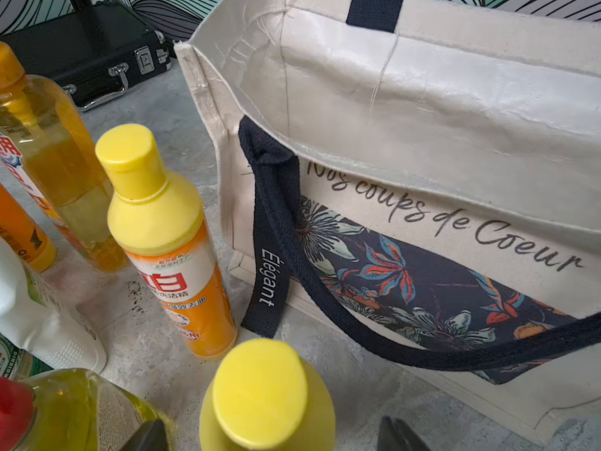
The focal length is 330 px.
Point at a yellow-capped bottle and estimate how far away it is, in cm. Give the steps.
Pixel: (156, 208)
Edges: (133, 263), (204, 216)
Apparent span = √((204 − 133)² + (263 − 216)²) = 85 px
Physical span ≈ 4.9 cm
Depth = focal length × physical span ÷ apparent span = 330 × 4.9 ÷ 85 = 19.0 cm
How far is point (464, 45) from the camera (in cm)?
23.9
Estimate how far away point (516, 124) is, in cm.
23.8
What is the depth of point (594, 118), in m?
0.215
